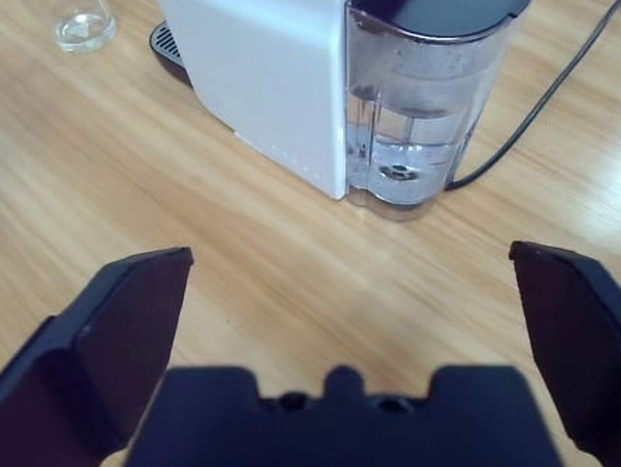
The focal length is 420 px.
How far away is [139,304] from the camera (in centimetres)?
9.4

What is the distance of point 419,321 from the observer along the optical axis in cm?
29.9

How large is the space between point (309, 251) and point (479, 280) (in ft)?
0.445

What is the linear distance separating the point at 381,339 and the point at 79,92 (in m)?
0.384

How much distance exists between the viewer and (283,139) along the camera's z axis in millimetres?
346

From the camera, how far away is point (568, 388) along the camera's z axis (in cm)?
8.3

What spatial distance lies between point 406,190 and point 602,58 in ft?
0.978

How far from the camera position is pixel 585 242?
0.321 m

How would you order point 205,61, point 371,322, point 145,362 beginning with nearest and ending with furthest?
point 145,362
point 371,322
point 205,61

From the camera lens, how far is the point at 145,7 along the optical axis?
50.8 cm

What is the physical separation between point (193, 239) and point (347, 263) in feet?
0.419

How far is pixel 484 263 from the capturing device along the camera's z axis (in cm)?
31.9

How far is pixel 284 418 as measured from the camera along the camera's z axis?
0.161 ft

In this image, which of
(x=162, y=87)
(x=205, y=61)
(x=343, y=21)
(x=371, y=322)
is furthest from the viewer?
(x=162, y=87)

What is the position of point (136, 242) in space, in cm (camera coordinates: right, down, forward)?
(-14.0, 0.8, 35.3)

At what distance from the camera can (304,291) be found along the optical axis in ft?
1.046

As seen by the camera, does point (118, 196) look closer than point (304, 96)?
No

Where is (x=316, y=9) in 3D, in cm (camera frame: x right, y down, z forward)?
(0.4, -11.4, 22.5)

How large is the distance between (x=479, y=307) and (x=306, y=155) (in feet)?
0.582

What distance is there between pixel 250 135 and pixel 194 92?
0.324ft

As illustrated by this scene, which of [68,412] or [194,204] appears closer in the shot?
[68,412]

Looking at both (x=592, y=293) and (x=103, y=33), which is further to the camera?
(x=103, y=33)

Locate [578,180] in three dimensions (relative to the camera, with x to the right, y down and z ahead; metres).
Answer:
(0.233, -0.047, 0.350)
